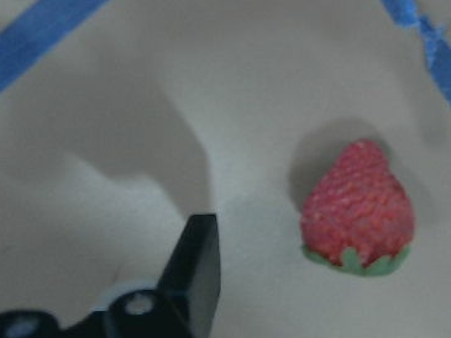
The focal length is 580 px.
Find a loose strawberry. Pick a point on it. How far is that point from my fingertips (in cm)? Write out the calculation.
Where the fingertips would meet: pixel (353, 236), depth ~ 15.9 cm
Loose strawberry: pixel (357, 205), depth ~ 14.9 cm
Ahead = object depth - fingertip depth = 14.9 - 15.9 = -1.0 cm
Right of the fingertips ~ 0.0 cm
Down from the fingertips ~ -1.1 cm
Straight-line distance = sqrt(ahead**2 + right**2 + down**2) = sqrt((-1.0)**2 + 0.0**2 + (-1.1)**2) = 1.5 cm
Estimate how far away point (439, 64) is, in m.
0.170
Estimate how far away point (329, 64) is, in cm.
15.8
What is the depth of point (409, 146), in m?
0.177
